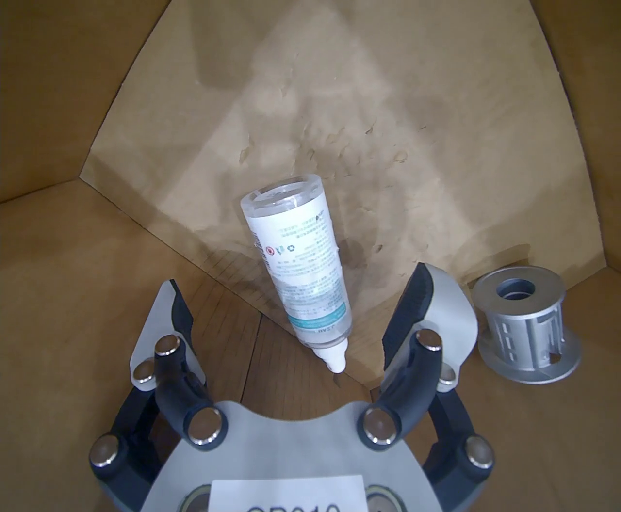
How far would I have to move to get from the surface at [115, 306] to the surface at [295, 134] in a straight line? Measure in centimeters. Number only.
11.9
what depth is the surface at [311, 373] at
Measure in centimeters. Number only.
18.1
How far is the surface at [115, 306] from where the picture was taken? Measure in centimeters. Number only.
10.8
For this image, determine the depth of the surface at [296, 175]. Measure in centimeters. Number only.
12.8
Report the depth value at the surface at [254, 24]. Measure in centimeters. Number only.
9.5
Depth reading at the surface at [76, 250]? Measure in centimeters. Number only.
10.7
